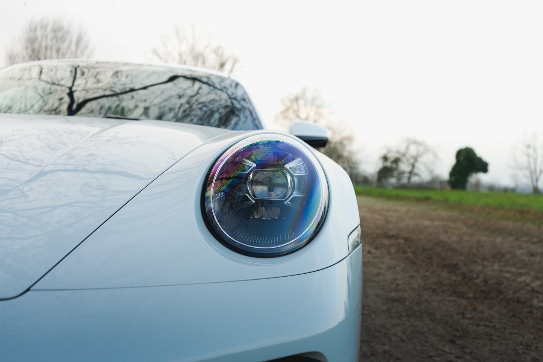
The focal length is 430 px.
Of pixel [7, 156] and pixel [49, 78], which one is farther from the camera?
[A] pixel [7, 156]
[B] pixel [49, 78]
Answer:
B
Estimate the camera's range to pixel [147, 108].
[A] 193 centimetres
[B] 389 centimetres
Answer:
A
How far off is the side mirror at [310, 133] from whoever took this picture?
[A] 193 centimetres
[B] 105 centimetres
Answer:
A
